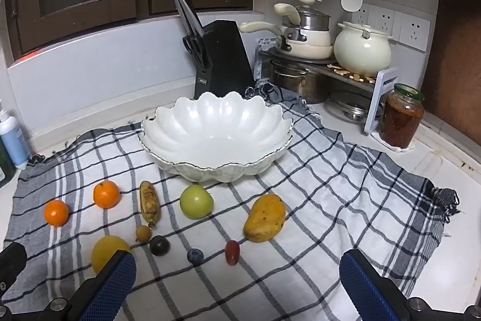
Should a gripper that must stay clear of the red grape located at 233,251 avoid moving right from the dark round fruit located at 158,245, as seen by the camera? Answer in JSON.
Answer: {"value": "yes"}
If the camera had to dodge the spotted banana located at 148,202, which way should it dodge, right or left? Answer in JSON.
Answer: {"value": "right"}
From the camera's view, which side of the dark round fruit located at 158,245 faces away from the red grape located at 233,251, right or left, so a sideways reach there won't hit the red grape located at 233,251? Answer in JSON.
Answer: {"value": "left"}
